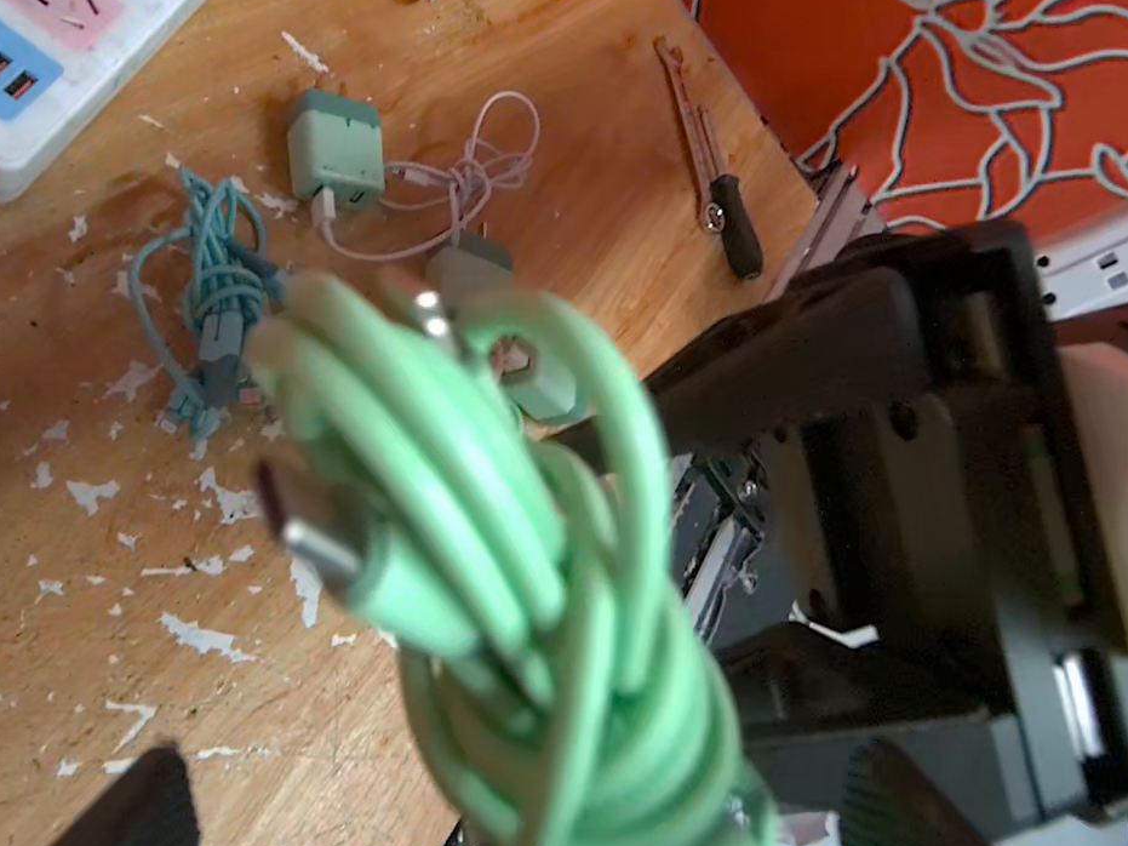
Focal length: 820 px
Which way must the camera pan, left or right, for the small green charger block at (x=337, y=148) to arrive at the middle of the frame?
Left.
When the small green charger block at (x=337, y=148) is dragged toward the photo's centre, which side of it trails, left or right?
Left.
